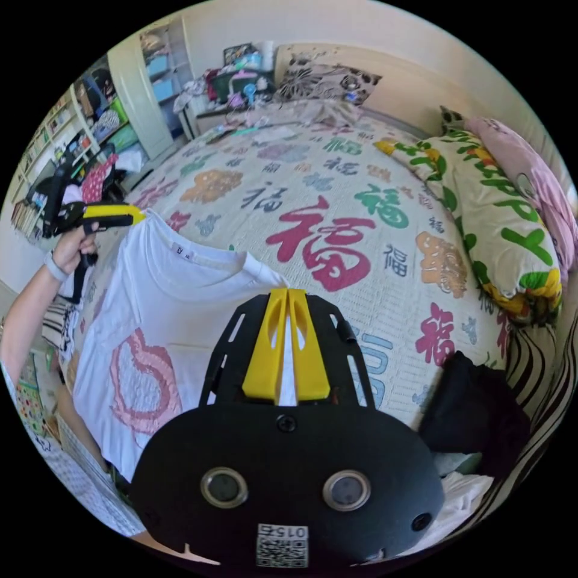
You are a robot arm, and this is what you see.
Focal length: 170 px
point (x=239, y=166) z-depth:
37.9 centimetres
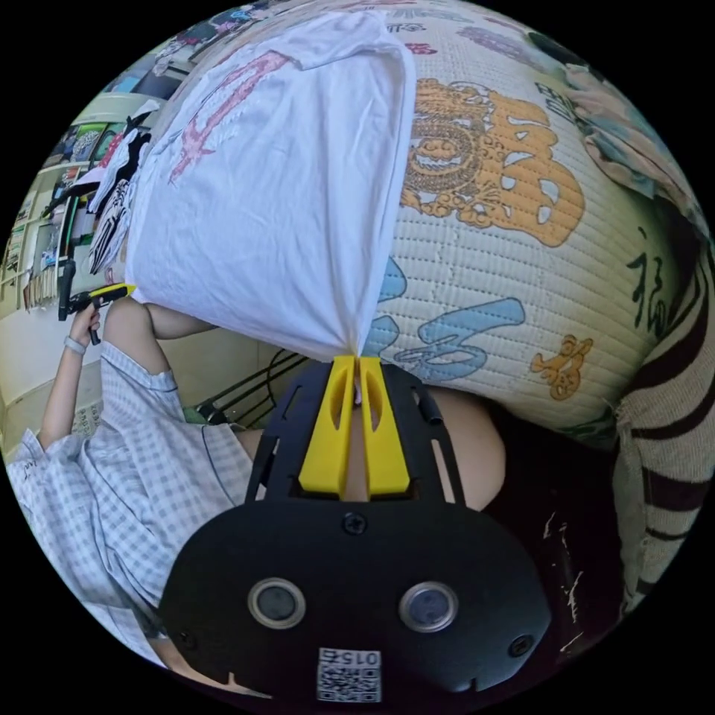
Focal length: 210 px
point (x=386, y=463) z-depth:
6.4 centimetres
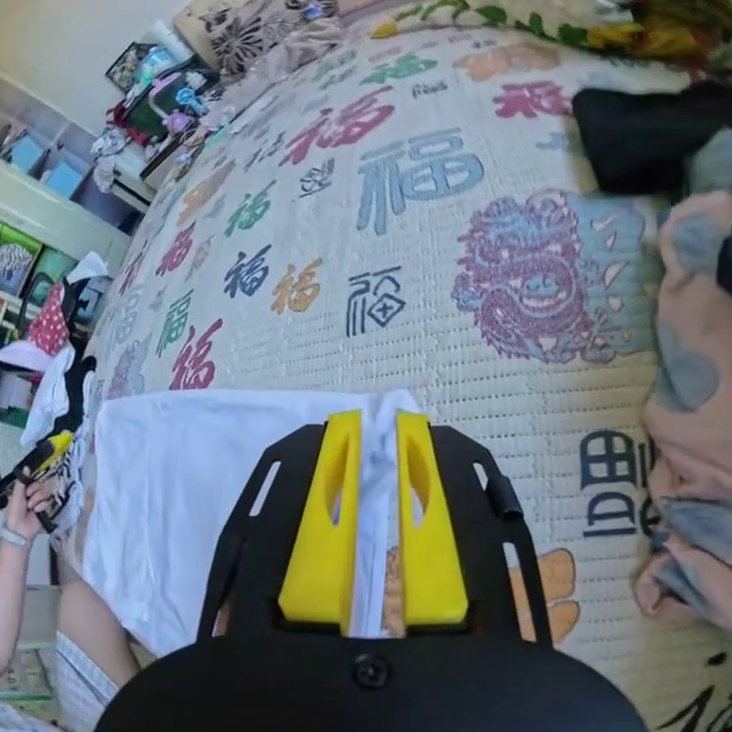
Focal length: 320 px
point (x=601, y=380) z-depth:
15.1 centimetres
